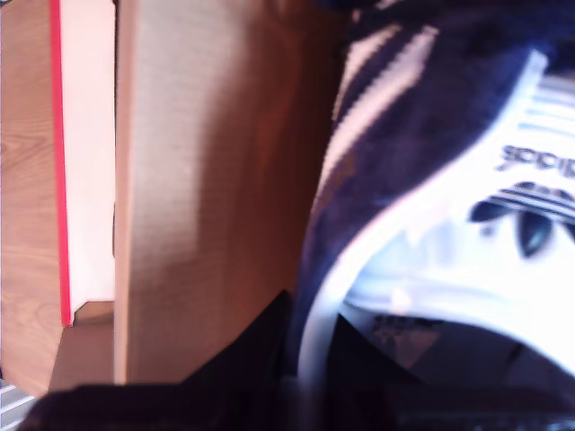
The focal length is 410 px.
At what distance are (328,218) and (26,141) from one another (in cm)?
45.1

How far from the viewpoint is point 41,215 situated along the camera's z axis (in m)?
0.425

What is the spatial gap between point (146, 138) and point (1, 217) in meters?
0.497

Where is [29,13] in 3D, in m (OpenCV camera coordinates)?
(-0.254, -0.195, 0.393)

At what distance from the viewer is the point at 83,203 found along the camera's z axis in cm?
30.2

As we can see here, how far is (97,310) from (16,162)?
212mm

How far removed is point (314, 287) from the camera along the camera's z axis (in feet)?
0.278

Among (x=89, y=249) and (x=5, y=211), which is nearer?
(x=89, y=249)

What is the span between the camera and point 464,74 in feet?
0.260

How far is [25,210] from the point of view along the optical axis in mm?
447

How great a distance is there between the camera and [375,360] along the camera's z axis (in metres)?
0.087

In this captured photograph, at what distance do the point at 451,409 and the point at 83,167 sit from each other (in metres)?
0.298

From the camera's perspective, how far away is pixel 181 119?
110mm

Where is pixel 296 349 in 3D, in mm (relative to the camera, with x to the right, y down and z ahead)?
(1, 30, 92)

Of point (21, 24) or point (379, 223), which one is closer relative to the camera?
point (379, 223)

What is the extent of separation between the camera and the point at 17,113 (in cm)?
43.1
